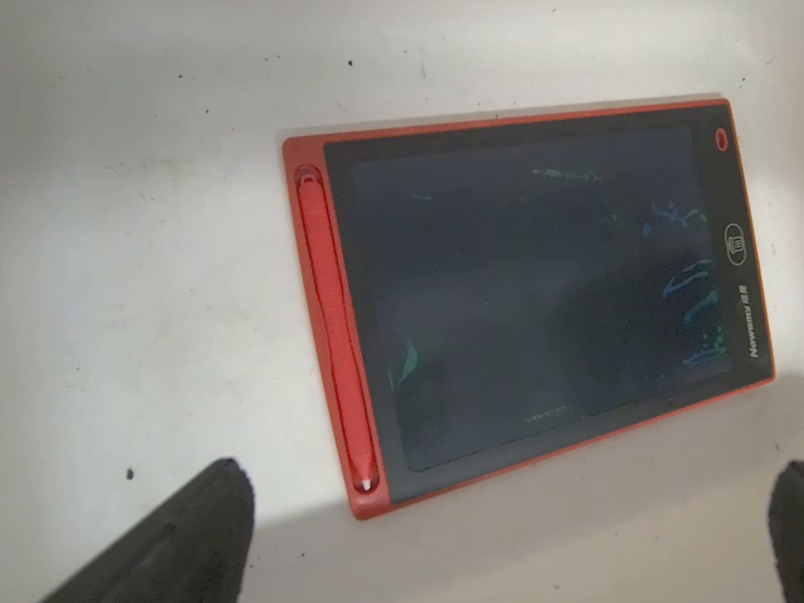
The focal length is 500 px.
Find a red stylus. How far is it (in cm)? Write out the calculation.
Pixel: (308, 186)
Edge pixels: (306, 174), (368, 491)
Size in the image = √((368 - 306)² + (491 - 174)²) = 323 px
Real size ≈ 12.6 cm
Depth = focal length × real size / size in the image = 500 × 12.6 / 323 = 19.5 cm
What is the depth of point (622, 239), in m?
0.257
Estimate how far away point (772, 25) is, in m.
0.251
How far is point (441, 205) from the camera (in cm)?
22.9
